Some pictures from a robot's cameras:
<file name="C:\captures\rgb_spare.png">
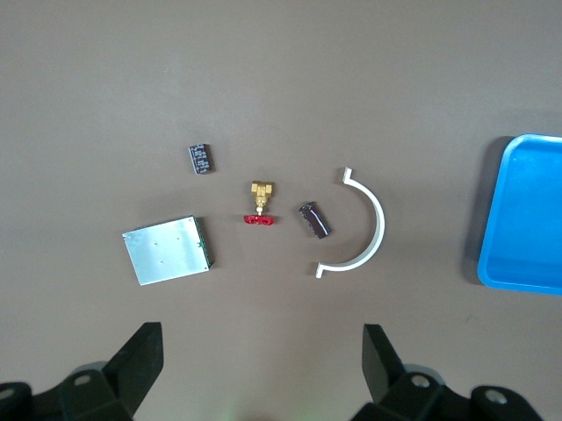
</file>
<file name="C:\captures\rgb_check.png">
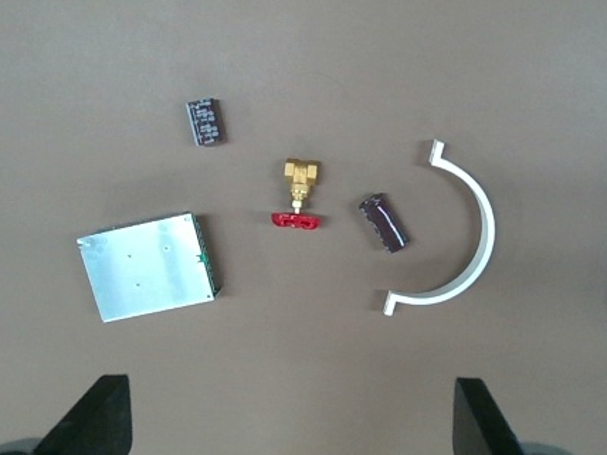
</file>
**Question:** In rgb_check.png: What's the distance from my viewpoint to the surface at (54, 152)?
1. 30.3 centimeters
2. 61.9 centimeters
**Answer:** 2

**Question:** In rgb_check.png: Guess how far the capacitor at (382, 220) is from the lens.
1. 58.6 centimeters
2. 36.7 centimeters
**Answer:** 1

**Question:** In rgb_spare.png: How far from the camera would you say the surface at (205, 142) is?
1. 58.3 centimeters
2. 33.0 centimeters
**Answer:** 1

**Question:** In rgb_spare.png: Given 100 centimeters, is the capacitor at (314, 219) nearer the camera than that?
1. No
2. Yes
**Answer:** 2

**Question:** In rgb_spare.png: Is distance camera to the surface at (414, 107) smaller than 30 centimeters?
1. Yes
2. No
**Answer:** 2

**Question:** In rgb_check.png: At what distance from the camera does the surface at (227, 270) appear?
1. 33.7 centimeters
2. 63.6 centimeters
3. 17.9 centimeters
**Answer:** 2

